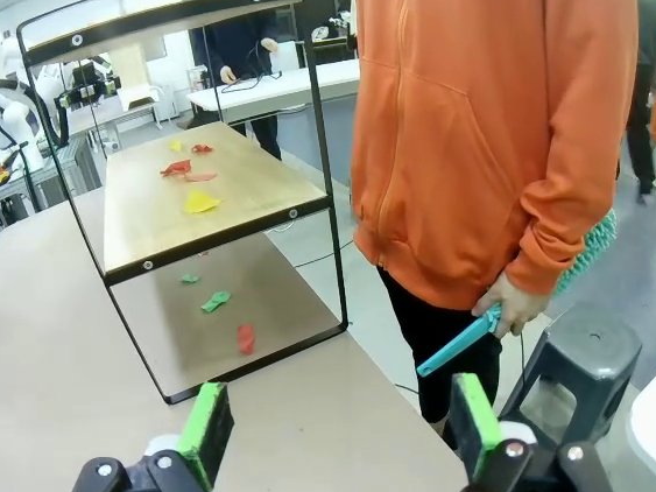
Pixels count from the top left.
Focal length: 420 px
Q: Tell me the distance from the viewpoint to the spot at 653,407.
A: ~11.7 inches
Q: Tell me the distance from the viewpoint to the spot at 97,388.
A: ~15.9 inches
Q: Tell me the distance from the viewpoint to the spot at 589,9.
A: ~13.0 inches
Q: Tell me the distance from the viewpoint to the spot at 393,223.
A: ~25.1 inches
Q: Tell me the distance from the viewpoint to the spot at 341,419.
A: ~13.7 inches
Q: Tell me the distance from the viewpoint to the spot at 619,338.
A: ~34.6 inches
